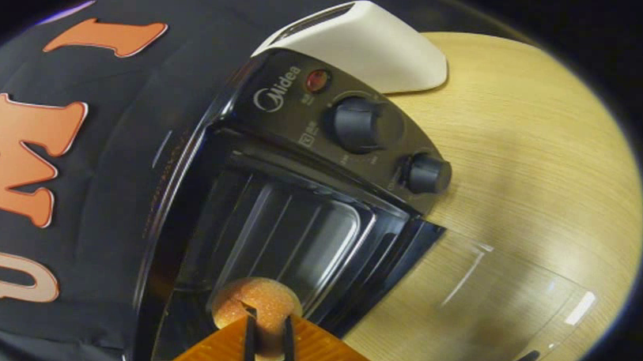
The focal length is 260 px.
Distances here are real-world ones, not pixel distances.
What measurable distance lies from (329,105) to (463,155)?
150mm

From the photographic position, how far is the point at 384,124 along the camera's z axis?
106 millimetres

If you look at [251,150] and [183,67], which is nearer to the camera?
[251,150]

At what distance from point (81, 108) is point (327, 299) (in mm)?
538

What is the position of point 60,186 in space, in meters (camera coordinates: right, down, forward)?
(-0.496, -0.024, 0.313)

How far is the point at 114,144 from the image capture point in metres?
0.37

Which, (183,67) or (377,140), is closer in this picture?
(377,140)

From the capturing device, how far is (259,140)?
4.03 inches

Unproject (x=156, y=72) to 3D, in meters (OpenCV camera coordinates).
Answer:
(-0.289, -0.262, 0.384)

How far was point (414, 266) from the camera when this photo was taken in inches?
7.37

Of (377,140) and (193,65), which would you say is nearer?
(377,140)

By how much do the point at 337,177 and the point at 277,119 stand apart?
47 mm

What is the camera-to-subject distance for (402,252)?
192mm

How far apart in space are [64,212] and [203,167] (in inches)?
20.41

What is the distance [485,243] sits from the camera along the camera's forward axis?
0.16 m

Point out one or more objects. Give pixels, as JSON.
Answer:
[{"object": "desk", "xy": [516, 173]}, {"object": "toaster oven", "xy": [302, 197]}]

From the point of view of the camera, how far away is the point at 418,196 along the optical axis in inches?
6.43

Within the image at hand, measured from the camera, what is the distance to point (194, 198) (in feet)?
0.34
